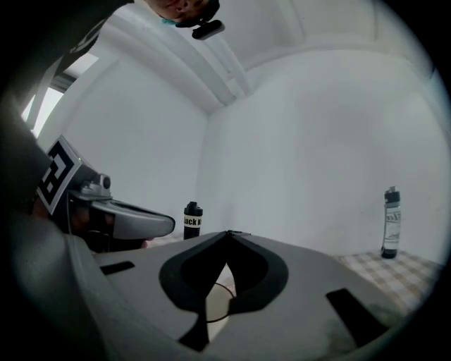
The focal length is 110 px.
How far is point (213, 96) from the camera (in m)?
0.835
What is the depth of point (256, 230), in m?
0.494
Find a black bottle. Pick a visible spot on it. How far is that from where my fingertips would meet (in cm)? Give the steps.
Where the fingertips would meet: pixel (219, 227), depth: about 10.7 cm
Black bottle: pixel (193, 220), depth: about 43.1 cm
Ahead = object depth - fingertip depth = 43.1 - 10.7 = 32.4 cm
Right of the fingertips: about -13.6 cm
Down from the fingertips: about 13.1 cm
Total distance = sqrt(ahead^2 + right^2 + down^2) = sqrt(32.4^2 + (-13.6)^2 + 13.1^2) = 37.5 cm
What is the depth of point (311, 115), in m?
0.450
